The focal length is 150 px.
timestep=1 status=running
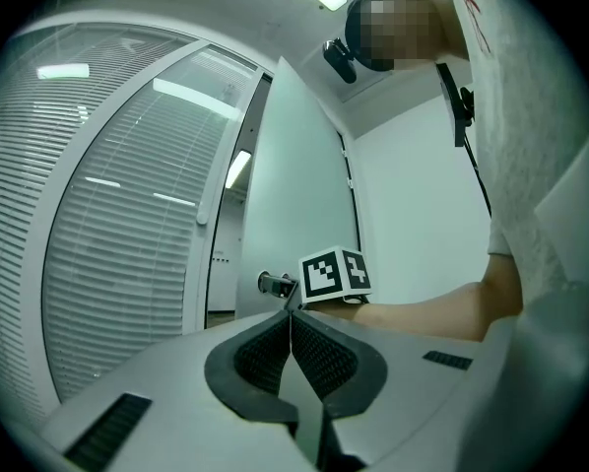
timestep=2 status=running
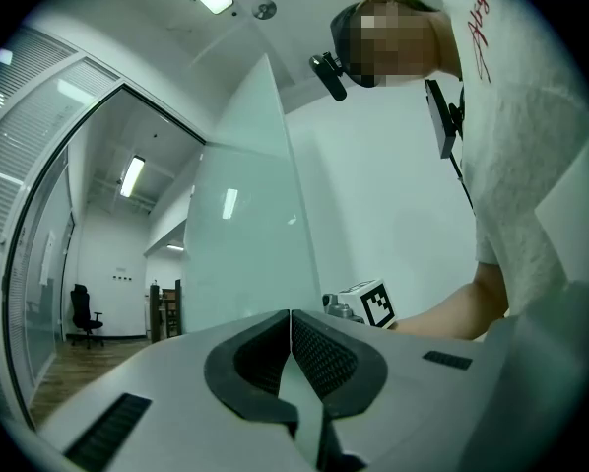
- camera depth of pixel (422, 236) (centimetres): 52.0
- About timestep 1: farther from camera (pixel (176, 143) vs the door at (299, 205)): door at (299, 205)
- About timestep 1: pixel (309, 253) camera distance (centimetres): 60.9
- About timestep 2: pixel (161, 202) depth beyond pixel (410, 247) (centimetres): 200.2
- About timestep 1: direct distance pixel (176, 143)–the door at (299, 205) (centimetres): 50.3
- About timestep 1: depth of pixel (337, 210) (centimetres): 83.2
